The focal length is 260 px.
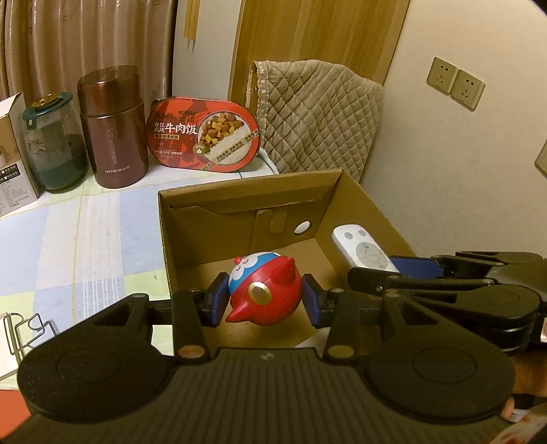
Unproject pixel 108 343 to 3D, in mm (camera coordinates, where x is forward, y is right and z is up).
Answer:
(55, -44, -35)

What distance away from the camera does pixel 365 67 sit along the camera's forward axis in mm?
597

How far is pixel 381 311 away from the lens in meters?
0.09

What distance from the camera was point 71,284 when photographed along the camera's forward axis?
0.26 metres

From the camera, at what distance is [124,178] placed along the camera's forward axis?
1.265 feet

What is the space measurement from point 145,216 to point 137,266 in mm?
92

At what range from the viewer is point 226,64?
0.49 m

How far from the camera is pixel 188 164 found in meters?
0.45

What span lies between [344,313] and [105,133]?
1.315 feet

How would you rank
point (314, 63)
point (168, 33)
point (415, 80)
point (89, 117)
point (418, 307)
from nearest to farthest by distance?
point (418, 307) → point (89, 117) → point (314, 63) → point (415, 80) → point (168, 33)

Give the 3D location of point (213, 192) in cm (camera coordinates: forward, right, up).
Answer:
(24.0, -5.1, 2.4)

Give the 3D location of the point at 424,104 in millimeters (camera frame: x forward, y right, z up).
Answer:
(579, 452, 323)

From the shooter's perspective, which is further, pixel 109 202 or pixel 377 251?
pixel 109 202

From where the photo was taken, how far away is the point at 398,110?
666mm

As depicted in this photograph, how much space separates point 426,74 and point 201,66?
65.6cm

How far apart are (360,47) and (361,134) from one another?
25.4 centimetres

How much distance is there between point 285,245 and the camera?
359mm

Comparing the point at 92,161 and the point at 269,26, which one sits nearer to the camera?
the point at 92,161

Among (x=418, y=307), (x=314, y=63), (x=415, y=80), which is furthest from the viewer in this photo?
(x=415, y=80)

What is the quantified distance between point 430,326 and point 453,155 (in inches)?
27.35

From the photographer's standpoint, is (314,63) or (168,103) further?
(314,63)

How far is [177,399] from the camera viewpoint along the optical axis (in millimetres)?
42

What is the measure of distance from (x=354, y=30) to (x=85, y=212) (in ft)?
2.35
